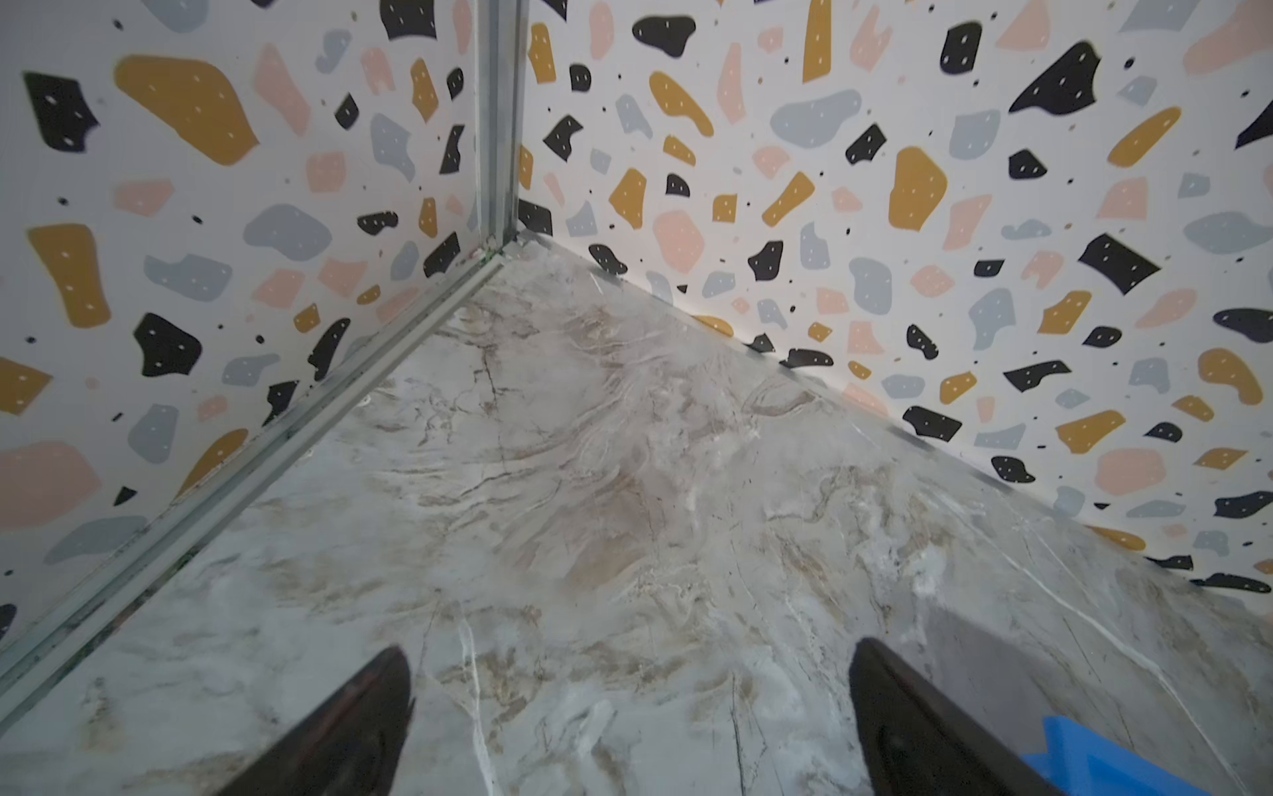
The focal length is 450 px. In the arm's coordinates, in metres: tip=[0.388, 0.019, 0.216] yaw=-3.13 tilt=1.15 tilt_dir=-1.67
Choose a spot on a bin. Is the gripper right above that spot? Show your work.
Bin: at (1102, 765)
Going straight down, the gripper lands at: (532, 752)
Offset right in the picture: about 0.260 m
Offset up in the picture: about -0.009 m
Picture right, in the arm's axes = (cos(yaw), sin(yaw)) = (cos(-3.13), sin(-3.13)) = (-1.000, -0.012)
Picture up, in the arm's axes = (-sin(yaw), cos(yaw)) = (0.012, -1.000)
Move = offset right * picture right + offset up * picture up = 0.260 * (-1.000, -0.012) + (-0.009) * (0.012, -1.000) = (-0.260, 0.006) m
Target = tip + move = (0.388, 0.019) + (-0.260, 0.006) = (0.128, 0.025) m
Length of the move = sqrt((-0.260)^2 + 0.006^2) = 0.260 m
Lined up (within 0.02 m)? 0.260 >= 0.02, so no
